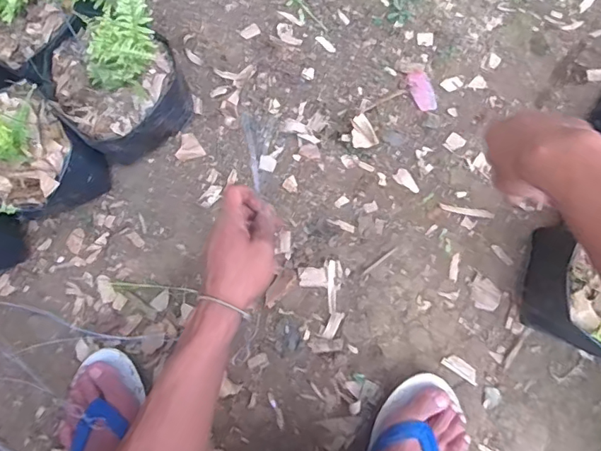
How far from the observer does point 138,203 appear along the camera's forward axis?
66.9 cm

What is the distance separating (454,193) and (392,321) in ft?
0.643

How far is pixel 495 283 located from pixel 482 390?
0.133m

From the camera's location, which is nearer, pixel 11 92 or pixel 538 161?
pixel 538 161

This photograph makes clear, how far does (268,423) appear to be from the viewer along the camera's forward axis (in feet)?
2.167

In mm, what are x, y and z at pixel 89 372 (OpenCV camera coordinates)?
(-260, 177, 614)

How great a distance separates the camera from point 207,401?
437mm

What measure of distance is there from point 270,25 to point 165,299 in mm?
423

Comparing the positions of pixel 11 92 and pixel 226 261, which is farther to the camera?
pixel 11 92

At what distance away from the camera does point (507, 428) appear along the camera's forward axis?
0.659m

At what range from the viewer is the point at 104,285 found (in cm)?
66.1

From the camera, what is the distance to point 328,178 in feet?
2.271

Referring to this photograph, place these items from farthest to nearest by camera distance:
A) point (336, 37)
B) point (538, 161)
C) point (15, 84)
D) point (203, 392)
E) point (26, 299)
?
point (336, 37), point (26, 299), point (15, 84), point (203, 392), point (538, 161)

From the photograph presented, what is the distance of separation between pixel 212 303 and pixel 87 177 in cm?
26.6

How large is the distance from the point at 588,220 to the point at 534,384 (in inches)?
15.92

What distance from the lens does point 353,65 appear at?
72.1 cm

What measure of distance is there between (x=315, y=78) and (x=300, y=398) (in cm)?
43.6

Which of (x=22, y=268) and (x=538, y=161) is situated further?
(x=22, y=268)

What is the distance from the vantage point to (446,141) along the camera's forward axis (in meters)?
0.713

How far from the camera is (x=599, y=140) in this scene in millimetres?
371

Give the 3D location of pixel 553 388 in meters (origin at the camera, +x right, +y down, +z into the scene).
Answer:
(0.313, 0.198, 0.673)

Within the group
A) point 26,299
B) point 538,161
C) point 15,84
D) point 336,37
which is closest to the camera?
point 538,161

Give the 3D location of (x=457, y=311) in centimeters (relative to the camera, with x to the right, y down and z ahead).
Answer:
(20.0, 10.7, 67.7)
